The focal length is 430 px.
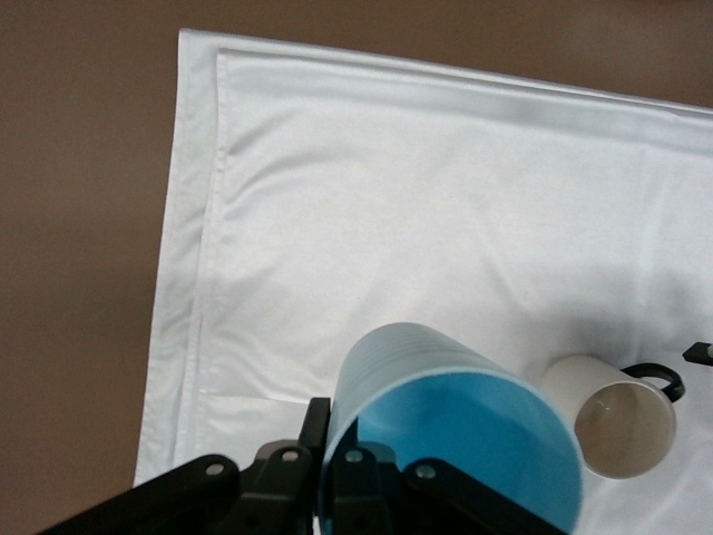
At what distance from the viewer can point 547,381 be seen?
0.444 meters

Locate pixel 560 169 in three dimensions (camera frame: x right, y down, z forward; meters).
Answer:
(0.204, -0.104, 0.436)

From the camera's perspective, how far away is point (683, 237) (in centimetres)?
44.1

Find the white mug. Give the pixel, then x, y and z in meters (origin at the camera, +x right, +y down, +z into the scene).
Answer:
(609,415), at (0.249, 0.142, 0.427)

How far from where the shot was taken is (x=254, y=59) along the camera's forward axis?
1.397 ft

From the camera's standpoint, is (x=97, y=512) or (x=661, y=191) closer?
(x=97, y=512)

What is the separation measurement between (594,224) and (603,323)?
0.105 meters

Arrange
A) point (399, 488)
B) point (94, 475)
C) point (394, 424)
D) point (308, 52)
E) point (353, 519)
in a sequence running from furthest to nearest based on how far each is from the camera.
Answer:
point (94, 475) > point (308, 52) > point (394, 424) > point (399, 488) > point (353, 519)

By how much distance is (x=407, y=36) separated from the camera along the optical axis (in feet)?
1.394

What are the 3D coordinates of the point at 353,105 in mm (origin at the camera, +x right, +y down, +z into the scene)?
(-6, -167, 431)

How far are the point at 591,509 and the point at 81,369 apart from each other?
22.77 inches

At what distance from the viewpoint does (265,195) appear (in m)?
0.441

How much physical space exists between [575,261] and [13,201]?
58.8 centimetres

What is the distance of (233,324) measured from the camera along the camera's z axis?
45.5cm

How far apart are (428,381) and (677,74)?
437mm

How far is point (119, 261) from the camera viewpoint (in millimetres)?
452

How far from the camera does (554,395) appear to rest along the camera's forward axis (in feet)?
1.382

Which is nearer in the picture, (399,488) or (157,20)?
(399,488)
